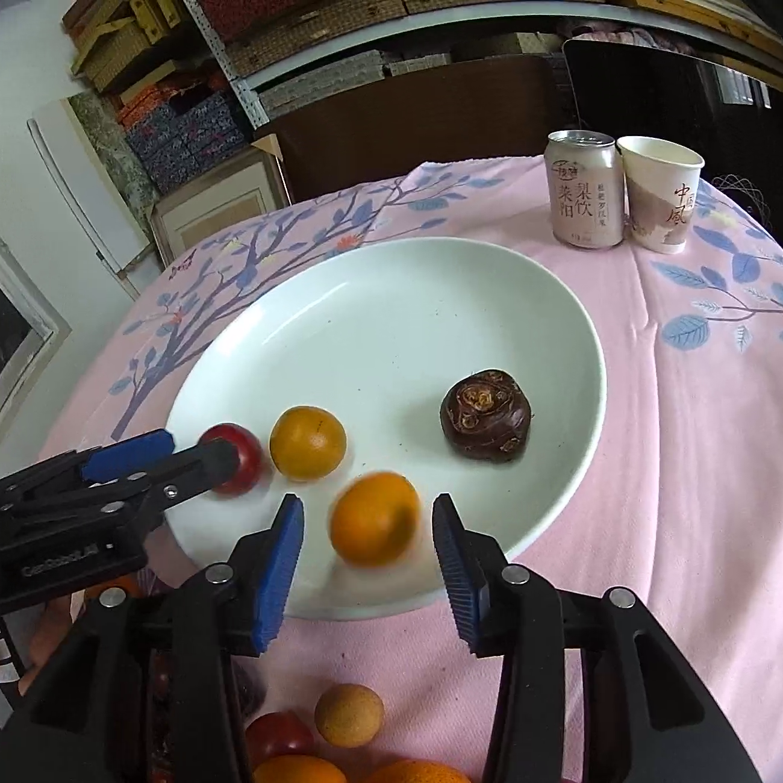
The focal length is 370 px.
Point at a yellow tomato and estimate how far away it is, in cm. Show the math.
Pixel: (308, 443)
Opposite edges: (268, 444), (346, 444)
Span in pixels = 346 - 268 = 78 px
True span ≈ 3.8 cm
Depth = focal length · true span / span in pixels = 370 · 3.8 / 78 = 18.0 cm
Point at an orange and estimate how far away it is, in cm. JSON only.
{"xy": [374, 527], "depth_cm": 13.4}
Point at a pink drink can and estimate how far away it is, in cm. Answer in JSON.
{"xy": [585, 190], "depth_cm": 20.0}
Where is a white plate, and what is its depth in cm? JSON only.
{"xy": [427, 290], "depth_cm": 25.0}
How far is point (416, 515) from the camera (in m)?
0.145
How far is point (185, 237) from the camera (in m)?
1.164
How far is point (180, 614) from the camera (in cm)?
6.0
